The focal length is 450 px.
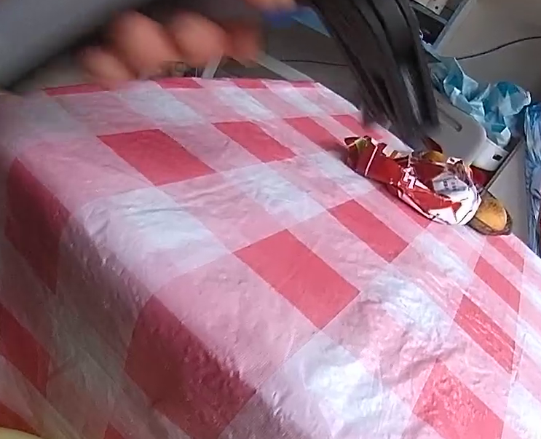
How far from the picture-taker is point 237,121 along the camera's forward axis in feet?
1.23

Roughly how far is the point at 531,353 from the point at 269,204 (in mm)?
235

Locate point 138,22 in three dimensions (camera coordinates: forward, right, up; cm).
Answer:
(13.9, -4.2, 7.0)

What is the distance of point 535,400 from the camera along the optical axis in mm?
248

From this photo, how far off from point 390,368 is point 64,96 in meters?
0.26

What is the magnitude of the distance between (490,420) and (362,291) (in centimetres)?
10.3

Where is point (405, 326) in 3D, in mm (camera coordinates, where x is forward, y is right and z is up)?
(242, 77, -58)

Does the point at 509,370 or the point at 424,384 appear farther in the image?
the point at 509,370

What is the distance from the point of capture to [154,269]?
18.2 cm

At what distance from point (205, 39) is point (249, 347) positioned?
0.396 ft

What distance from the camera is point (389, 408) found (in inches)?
7.07

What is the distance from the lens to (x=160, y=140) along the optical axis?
0.932 ft

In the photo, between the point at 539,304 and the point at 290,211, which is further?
the point at 539,304

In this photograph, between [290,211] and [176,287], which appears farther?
[290,211]

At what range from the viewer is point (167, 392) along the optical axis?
181mm

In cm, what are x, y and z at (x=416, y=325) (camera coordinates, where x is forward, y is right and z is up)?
(24.7, 8.5, -5.8)

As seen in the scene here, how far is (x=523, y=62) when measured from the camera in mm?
1287

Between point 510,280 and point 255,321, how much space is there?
0.33 meters

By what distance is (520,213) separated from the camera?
1203 mm

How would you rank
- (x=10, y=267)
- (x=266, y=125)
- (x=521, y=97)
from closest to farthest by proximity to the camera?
(x=10, y=267) < (x=266, y=125) < (x=521, y=97)

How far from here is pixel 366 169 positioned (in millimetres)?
403

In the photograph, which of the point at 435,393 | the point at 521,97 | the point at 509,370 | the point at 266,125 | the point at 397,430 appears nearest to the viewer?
the point at 397,430

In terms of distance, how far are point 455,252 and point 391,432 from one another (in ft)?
0.81
